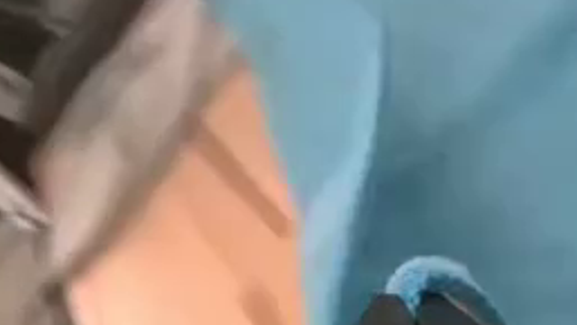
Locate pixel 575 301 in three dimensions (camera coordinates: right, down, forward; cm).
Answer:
(8.9, 4.3, 21.9)

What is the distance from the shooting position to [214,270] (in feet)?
1.222

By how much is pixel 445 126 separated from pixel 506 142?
3.4cm

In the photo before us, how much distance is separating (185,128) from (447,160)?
0.751 ft

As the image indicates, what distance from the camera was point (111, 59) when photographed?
629 mm

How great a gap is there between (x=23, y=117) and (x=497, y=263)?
533 millimetres

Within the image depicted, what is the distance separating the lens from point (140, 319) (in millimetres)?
399

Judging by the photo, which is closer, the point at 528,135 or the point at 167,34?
the point at 528,135

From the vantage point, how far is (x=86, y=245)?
487 millimetres

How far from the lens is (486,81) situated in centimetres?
29.8

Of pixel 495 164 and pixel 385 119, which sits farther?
pixel 385 119

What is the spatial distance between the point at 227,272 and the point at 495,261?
0.507 feet

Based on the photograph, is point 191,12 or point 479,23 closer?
point 479,23

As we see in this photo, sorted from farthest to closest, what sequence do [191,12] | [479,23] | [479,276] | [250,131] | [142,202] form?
1. [191,12]
2. [142,202]
3. [250,131]
4. [479,23]
5. [479,276]

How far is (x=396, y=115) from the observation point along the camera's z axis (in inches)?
12.99

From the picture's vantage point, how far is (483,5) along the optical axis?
324 mm

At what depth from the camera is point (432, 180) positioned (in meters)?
0.292

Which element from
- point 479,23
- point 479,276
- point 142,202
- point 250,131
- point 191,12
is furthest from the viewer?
point 191,12

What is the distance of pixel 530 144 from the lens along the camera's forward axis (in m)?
0.265

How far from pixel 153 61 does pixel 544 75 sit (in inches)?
13.11

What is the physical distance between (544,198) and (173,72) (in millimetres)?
313

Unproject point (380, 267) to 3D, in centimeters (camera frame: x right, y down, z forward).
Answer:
(3.7, 4.2, 28.7)

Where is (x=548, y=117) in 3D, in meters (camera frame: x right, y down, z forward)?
(0.096, -0.016, 0.265)
